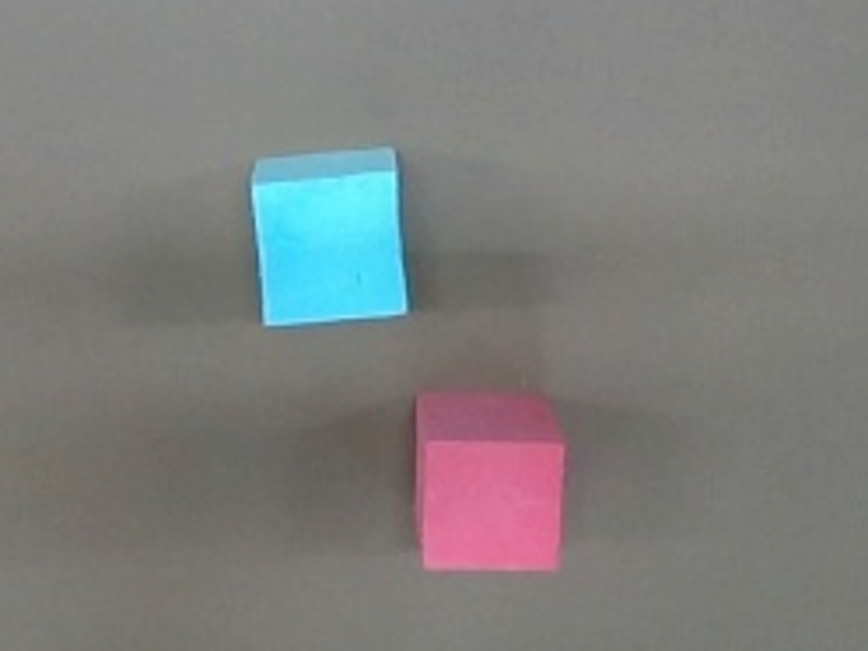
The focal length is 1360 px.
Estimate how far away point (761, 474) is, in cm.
63.3
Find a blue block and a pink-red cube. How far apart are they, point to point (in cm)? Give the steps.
Blue block: at (323, 208), depth ≈ 54.2 cm
Pink-red cube: at (495, 453), depth ≈ 56.3 cm
Gap in the image plane ≈ 12.4 cm
Depth gap = 56.3 - 54.2 = 2.1 cm
Distance = √(gap in the image plane² + depth gap²) = √(12.4² + 2.1²) = 12.6 cm
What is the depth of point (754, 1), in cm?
58.6
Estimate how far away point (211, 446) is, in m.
0.63
